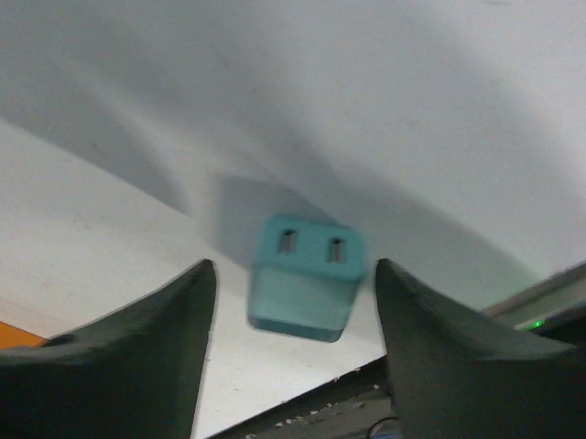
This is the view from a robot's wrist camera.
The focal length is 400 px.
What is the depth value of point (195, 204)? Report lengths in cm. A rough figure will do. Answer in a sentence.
The camera is 15 cm from point (195, 204).
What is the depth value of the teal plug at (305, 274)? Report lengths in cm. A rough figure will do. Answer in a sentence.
The camera is 14 cm from the teal plug at (305, 274).
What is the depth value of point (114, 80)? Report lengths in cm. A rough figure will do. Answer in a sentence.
The camera is 12 cm from point (114, 80).
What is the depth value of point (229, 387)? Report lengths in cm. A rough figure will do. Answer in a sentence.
The camera is 28 cm from point (229, 387).
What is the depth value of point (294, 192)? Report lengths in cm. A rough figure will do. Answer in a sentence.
The camera is 14 cm from point (294, 192).
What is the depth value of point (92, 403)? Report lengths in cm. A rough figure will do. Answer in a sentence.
The camera is 6 cm from point (92, 403).
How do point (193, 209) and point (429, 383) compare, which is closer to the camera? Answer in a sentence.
Point (429, 383) is in front.
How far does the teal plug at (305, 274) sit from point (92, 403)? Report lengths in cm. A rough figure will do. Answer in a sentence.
They're about 8 cm apart.
